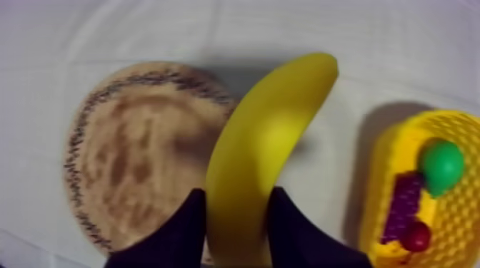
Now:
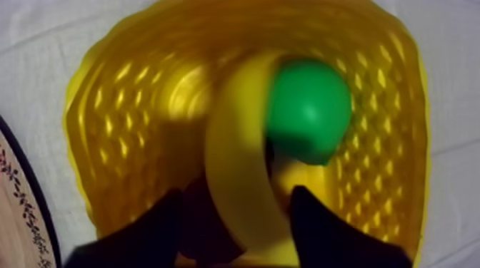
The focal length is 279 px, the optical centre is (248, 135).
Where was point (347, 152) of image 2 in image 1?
[451, 195]
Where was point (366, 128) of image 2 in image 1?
[467, 183]
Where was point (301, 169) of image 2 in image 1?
[425, 200]
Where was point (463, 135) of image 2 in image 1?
out of view
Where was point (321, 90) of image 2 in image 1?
[457, 160]
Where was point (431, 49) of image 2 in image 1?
out of view
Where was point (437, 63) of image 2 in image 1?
out of view
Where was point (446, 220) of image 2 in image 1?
out of view
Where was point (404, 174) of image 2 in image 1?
out of view
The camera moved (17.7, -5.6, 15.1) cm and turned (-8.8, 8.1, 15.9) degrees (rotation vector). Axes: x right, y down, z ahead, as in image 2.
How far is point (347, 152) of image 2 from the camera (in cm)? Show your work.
Same point in image 1: (451, 195)
Lens distortion: too large to triangulate
Depth ≈ 21.1 cm
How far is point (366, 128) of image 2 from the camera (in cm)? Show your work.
Same point in image 1: (467, 183)
Lens distortion: too large to triangulate
Depth ≈ 18.6 cm
